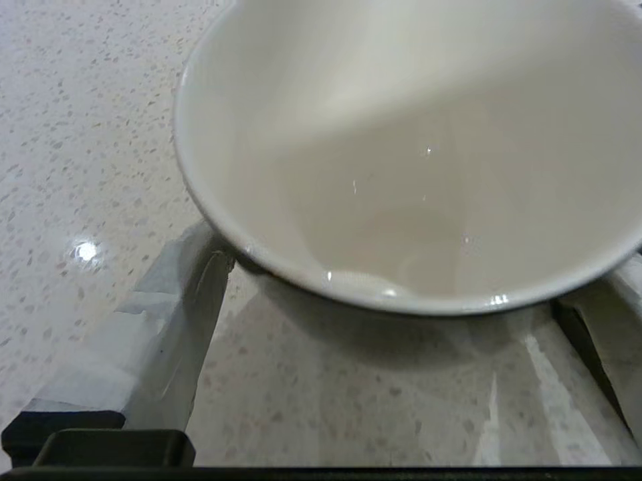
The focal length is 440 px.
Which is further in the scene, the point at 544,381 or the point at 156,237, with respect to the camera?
the point at 156,237

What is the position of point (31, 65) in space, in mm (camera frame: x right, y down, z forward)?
(-176, -107, 281)

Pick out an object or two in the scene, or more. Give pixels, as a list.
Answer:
- mug (437,150)

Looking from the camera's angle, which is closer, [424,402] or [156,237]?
[424,402]

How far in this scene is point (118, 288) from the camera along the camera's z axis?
190 millimetres

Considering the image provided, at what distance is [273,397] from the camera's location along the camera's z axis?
0.158 m

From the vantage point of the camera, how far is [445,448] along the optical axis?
14.0 centimetres

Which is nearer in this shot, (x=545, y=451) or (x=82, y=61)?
(x=545, y=451)

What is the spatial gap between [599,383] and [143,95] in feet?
0.843

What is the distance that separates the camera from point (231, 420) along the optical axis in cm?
15.6

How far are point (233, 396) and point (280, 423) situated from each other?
0.80 inches

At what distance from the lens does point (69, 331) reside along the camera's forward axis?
0.183 metres

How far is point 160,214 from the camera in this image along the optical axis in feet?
0.678

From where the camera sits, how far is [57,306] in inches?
7.50

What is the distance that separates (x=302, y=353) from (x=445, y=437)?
0.058 m

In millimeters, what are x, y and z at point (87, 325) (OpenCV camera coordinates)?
(-94, 35, 183)

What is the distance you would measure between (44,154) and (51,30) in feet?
0.372

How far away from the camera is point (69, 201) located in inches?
8.63
